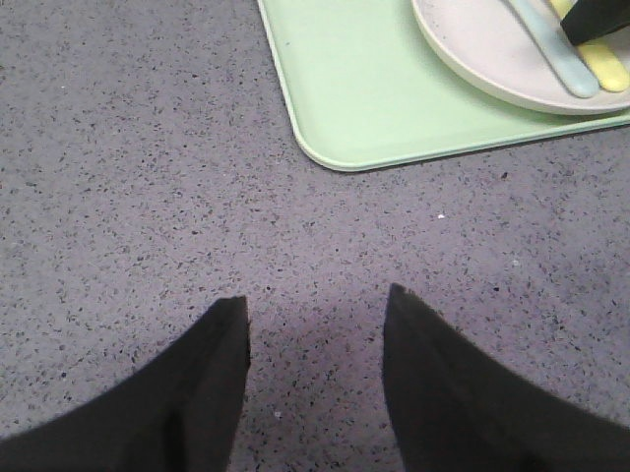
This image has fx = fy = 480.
Hey, which is nearer the camera, the spot at pixel x=346, y=201 or the spot at pixel x=87, y=331?

The spot at pixel x=87, y=331.

Is the spot at pixel x=270, y=159 at a shallower depth than the spot at pixel x=236, y=341?

No.

Tell me the distance from the camera to the spot at pixel x=403, y=205. Measure in cm.

29.1 cm.

Tell me the distance from the camera to the spot at pixel x=360, y=231. Measure in cm.

28.1 cm.

How far is the spot at pixel x=87, y=331 located from the spot at pixel x=403, y=205 in cm?

18.5 cm.

Depth estimate for the spot at pixel x=153, y=197, please. Measure in cm.

28.2 cm.

